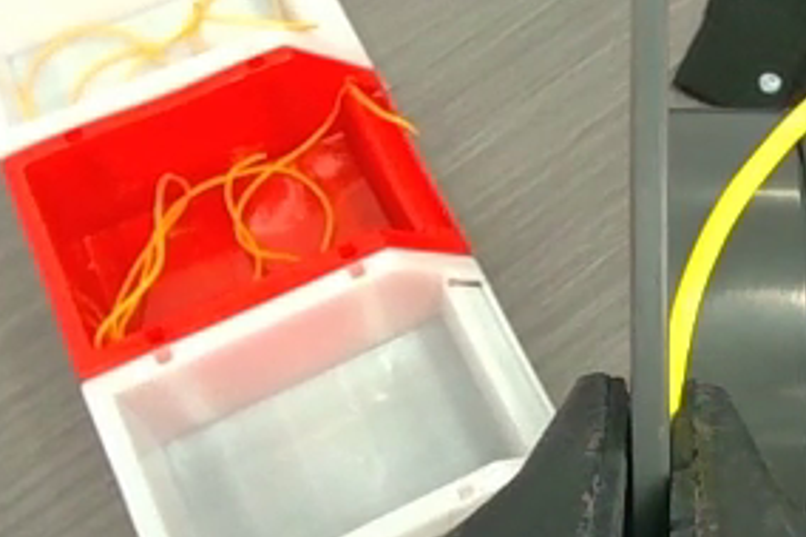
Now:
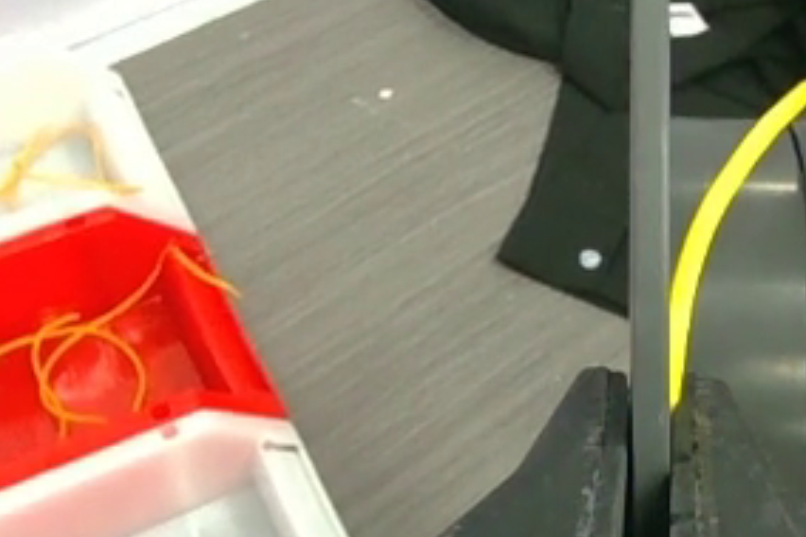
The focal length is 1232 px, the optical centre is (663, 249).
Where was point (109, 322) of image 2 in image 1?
[294, 160]
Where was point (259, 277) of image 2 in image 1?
[437, 109]
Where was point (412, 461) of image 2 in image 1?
[595, 293]
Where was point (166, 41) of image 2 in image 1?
out of view
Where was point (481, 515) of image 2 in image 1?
on the gripper
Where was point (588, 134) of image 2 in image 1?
out of view
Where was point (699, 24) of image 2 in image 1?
out of view
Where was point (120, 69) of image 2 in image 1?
out of view
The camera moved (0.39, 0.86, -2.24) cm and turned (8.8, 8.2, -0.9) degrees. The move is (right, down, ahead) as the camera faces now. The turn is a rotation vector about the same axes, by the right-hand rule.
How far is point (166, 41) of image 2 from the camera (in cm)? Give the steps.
In image 1: out of view, so can't triangulate
Estimated depth ≈ 75.7 cm
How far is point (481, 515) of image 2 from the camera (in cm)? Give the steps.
In image 1: it moves with the camera, so can't triangulate
Estimated depth ≈ 9.7 cm
